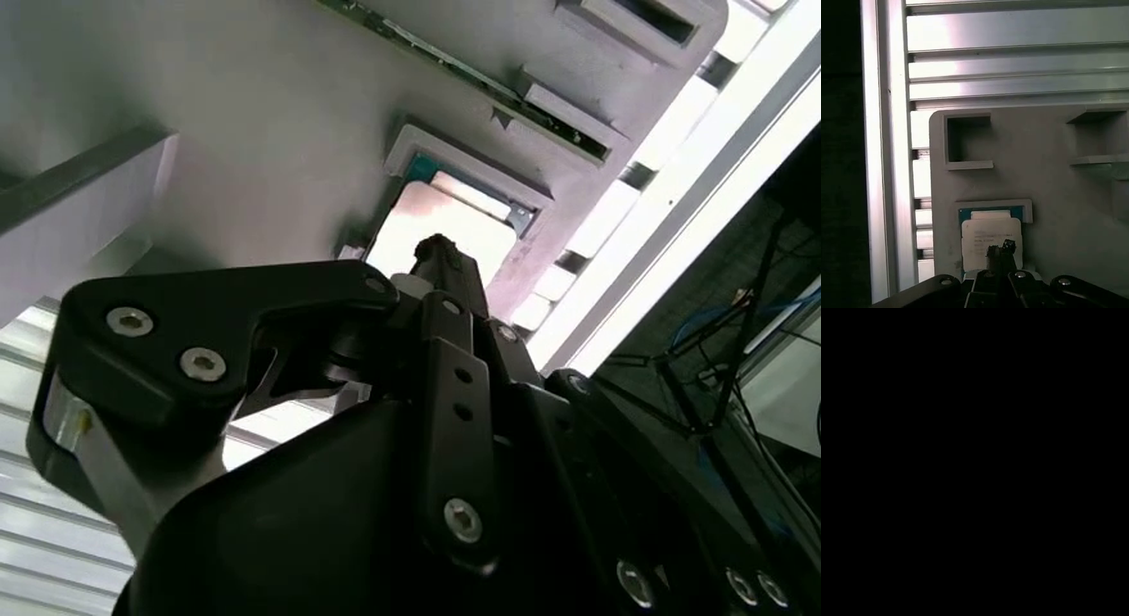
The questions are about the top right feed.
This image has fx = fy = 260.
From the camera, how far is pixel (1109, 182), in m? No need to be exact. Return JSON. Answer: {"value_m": 0.19}
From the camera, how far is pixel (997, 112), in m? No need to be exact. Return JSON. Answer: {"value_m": 0.20}
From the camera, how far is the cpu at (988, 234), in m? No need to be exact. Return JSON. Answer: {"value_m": 0.18}
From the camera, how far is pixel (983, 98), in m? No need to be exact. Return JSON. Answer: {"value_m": 0.21}
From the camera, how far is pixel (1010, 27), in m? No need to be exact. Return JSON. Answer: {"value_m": 0.21}
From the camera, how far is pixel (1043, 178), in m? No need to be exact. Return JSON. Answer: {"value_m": 0.20}
